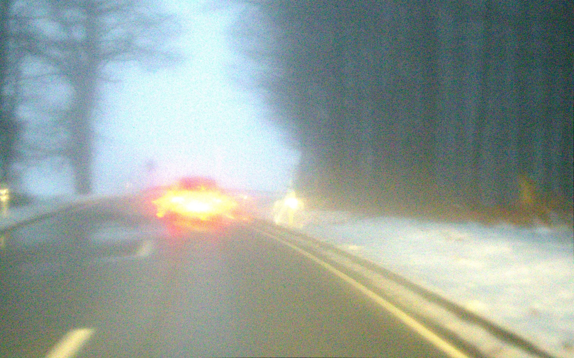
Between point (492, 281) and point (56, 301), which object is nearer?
point (56, 301)

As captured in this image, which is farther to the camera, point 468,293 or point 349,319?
point 468,293

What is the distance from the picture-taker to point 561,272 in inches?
522

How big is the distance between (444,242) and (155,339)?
11.6m

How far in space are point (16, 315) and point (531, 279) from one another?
6615 mm

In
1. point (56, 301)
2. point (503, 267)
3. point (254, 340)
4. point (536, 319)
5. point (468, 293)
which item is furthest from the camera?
point (503, 267)

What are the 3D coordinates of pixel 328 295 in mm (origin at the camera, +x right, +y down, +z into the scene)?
(548, 1509, 12885)

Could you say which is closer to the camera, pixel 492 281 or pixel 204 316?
pixel 204 316

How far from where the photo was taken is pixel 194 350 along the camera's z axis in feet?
28.6

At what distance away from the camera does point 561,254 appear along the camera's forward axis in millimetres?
15314

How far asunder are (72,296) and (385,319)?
3676 mm

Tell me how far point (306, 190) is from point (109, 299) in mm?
16439

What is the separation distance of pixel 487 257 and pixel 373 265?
1.85 metres

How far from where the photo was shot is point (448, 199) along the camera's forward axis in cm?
3296

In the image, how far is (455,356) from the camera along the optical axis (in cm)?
870

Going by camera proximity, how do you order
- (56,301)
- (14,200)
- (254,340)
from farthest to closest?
(14,200) > (56,301) > (254,340)

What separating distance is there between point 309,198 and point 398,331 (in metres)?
17.7

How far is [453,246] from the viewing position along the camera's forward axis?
19.4 m

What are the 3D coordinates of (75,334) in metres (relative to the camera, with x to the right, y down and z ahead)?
(-1.94, 1.47, 9.51)

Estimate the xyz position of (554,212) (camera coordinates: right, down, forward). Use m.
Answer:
(6.15, 0.85, 23.37)

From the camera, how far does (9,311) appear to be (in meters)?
10.7

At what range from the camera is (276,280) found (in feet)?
47.2

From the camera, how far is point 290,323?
34.1 feet
